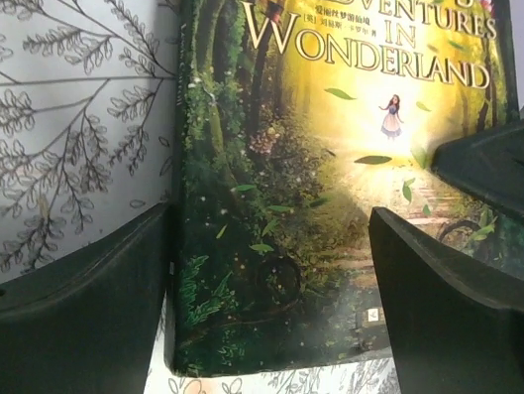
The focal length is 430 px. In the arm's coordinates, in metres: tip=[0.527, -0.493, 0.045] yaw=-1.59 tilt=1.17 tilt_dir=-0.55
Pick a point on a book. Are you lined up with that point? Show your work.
Book: pixel (353, 116)
Where the gripper would land if it went straight down: (273, 214)
Gap right in the picture ≈ 0.027 m
Gap up in the picture ≈ 0.036 m
Picture right, in the arm's axes = (cos(yaw), sin(yaw)) = (cos(-1.59), sin(-1.59)) = (-0.019, -1.000)
Picture up, in the arm's axes = (-sin(yaw), cos(yaw)) = (1.000, -0.019)
Move = gap right × picture right + gap up × picture up = 0.027 × (-0.019, -1.000) + 0.036 × (1.000, -0.019) = (0.035, -0.028) m
Goal = tip + move = (0.527, -0.493) + (0.035, -0.028) = (0.562, -0.521) m
Distance to move = √(0.035² + (-0.028)²) = 0.045 m
Lined up (within 0.02 m)? 0.045 ≥ 0.02, so no
